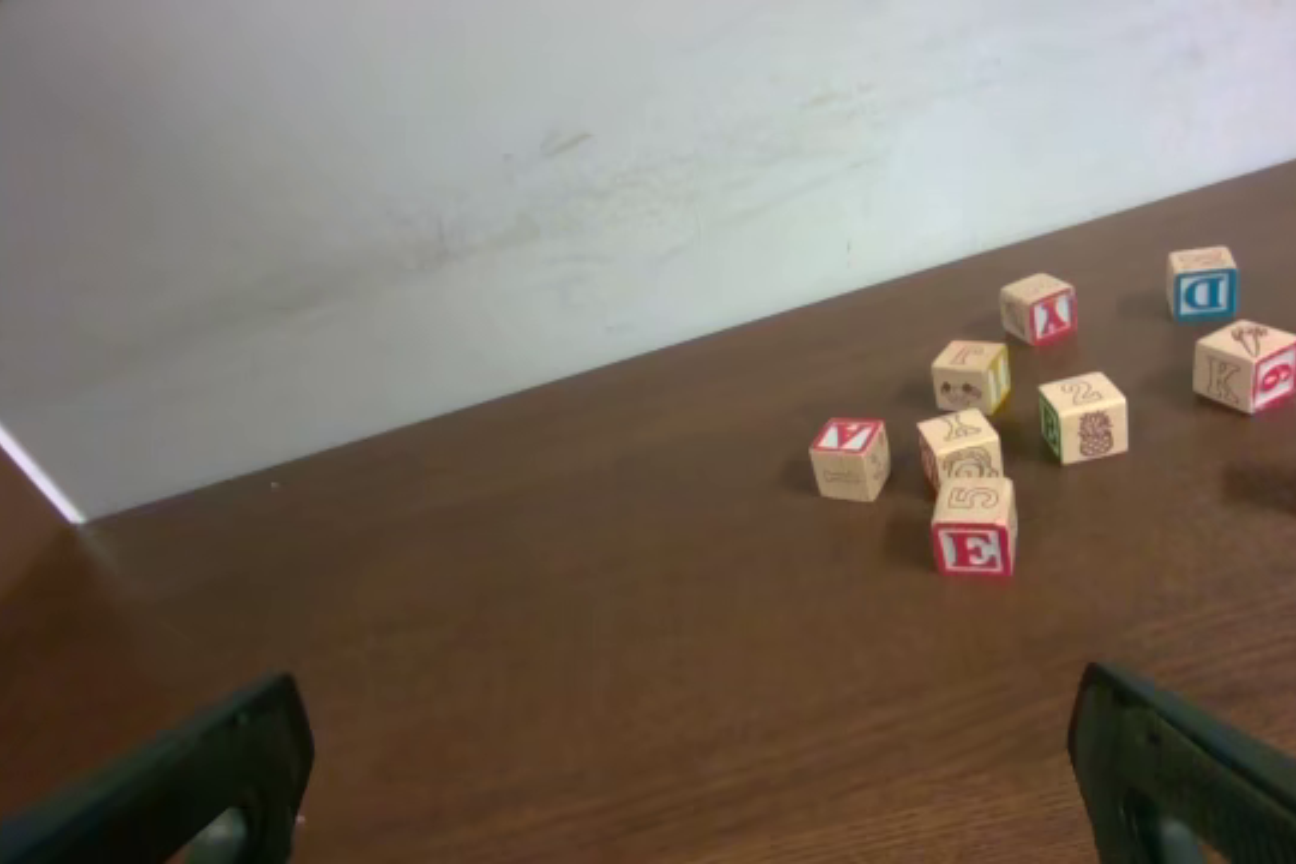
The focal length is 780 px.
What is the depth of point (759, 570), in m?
0.38
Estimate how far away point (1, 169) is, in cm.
54.5
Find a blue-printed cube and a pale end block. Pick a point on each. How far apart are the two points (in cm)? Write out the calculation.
Blue-printed cube: pixel (1203, 267), depth ≈ 43.5 cm
Pale end block: pixel (850, 447), depth ≈ 38.5 cm
Gap in the image plane ≈ 23.2 cm
Depth gap = 43.5 − 38.5 = 5.0 cm
Straight-line distance = √(gap in the image plane² + depth gap²) = √(23.2² + 5.0²) = 23.7 cm
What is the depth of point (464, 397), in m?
0.65
